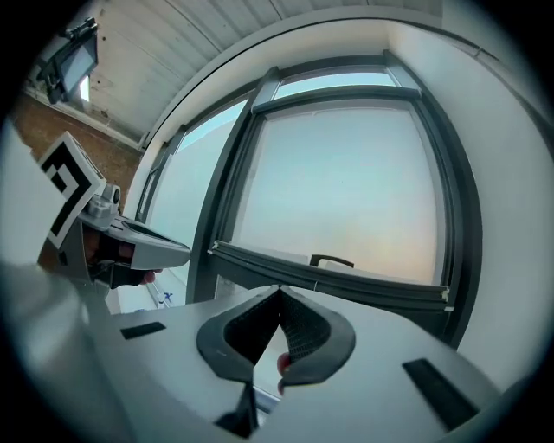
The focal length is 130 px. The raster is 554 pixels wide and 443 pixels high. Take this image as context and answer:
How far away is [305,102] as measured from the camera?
0.49m

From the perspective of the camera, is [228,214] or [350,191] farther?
[228,214]

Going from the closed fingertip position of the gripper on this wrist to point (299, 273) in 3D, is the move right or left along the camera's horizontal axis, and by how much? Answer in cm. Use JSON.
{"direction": "right", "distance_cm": 6.4}

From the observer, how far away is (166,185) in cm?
117.2

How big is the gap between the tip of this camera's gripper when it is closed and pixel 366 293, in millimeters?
303

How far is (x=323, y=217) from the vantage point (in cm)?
42.3

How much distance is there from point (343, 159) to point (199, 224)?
64.9 cm

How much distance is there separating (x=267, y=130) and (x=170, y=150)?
1.77 metres

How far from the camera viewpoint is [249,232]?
53.6 cm

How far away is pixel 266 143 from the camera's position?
62.5 centimetres

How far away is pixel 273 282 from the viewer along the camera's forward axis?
14.80 inches

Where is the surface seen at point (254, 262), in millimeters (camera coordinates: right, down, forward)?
(-83, 137, 420)

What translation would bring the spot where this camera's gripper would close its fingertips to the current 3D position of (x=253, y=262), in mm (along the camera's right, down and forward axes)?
(-82, 85, 315)

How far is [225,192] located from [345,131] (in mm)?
585

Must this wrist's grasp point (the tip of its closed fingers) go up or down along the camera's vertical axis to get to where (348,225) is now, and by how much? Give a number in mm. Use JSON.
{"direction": "up", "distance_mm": 41}

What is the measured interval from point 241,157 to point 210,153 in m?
0.43

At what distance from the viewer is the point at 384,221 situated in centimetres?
33.9

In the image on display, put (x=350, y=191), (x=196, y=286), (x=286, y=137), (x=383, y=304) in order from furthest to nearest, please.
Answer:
1. (x=286, y=137)
2. (x=196, y=286)
3. (x=350, y=191)
4. (x=383, y=304)

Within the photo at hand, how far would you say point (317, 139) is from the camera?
1.653 feet

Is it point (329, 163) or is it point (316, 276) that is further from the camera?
point (329, 163)

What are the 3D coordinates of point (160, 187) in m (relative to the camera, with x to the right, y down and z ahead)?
(-1.531, -0.439, 1.306)

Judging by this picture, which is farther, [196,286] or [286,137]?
[286,137]

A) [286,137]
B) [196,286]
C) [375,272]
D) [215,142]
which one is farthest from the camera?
[215,142]

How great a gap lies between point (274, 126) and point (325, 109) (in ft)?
0.94

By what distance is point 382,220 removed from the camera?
13.51 inches

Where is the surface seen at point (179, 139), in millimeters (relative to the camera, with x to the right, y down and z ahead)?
(-1498, -1223, 1480)

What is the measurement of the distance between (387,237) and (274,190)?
435 millimetres
